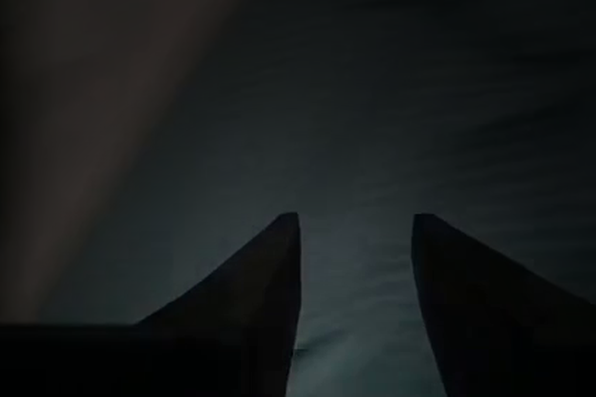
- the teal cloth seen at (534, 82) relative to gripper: 73 millimeters to the right, 21 millimeters up, 73 millimeters forward
